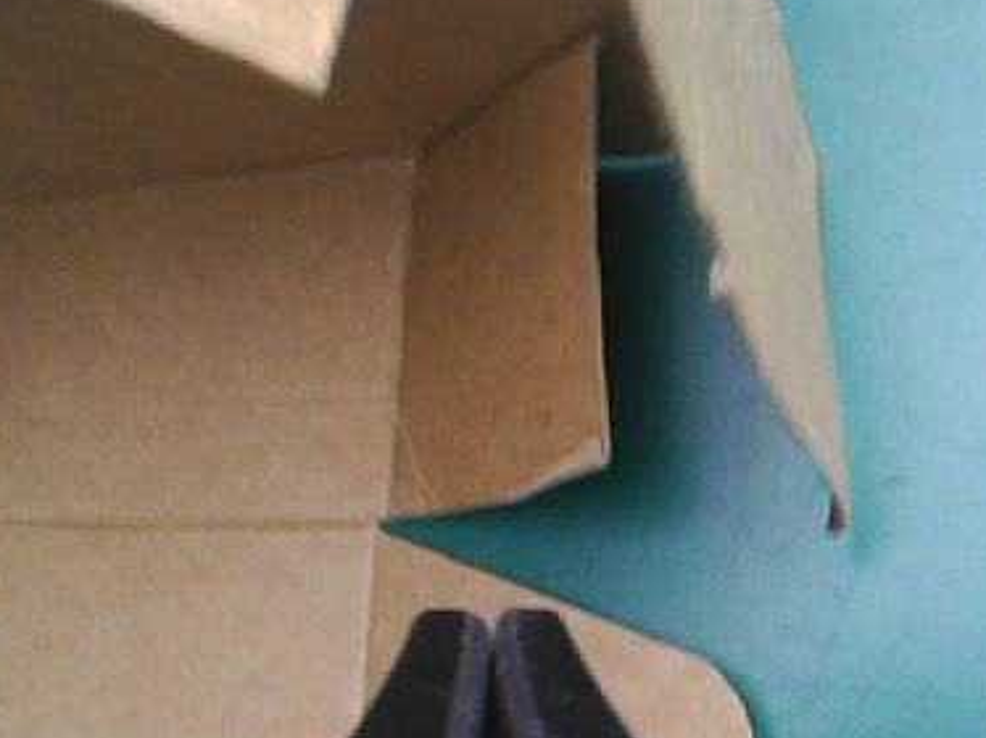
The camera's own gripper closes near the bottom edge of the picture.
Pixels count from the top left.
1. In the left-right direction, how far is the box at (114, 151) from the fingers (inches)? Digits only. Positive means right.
-3.8
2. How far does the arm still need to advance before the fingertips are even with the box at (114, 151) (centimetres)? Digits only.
23.6
